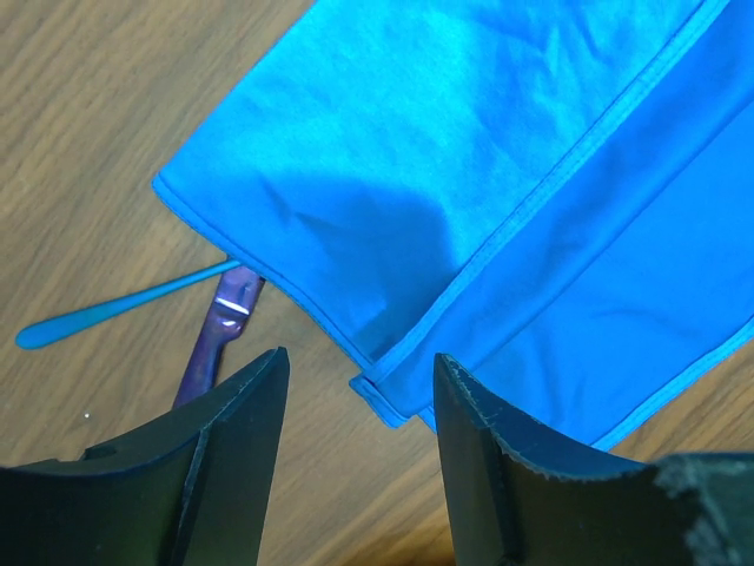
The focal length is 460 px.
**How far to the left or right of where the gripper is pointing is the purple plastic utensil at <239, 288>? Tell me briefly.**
Looks like 61 mm left.

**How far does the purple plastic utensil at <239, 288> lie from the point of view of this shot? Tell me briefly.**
Roughly 222 mm.

